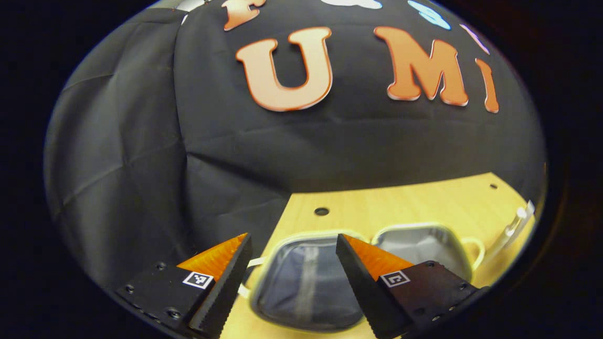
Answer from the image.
### Which is more close to camera, the spot at pixel 356,79 or the spot at pixel 405,200?
The spot at pixel 356,79.

### What distance is the wooden table located at 409,203 from the camera at in centimeters?
Approx. 51.5 centimeters.

### Tell me the distance between the wooden table located at 409,203 and the spot at pixel 356,79. Report lengths in centimeters.
Approx. 51.8 centimeters.

### Estimate the camera's range to the spot at pixel 316,66. Report lengths in centimeters.
Approx. 43.7 centimeters.

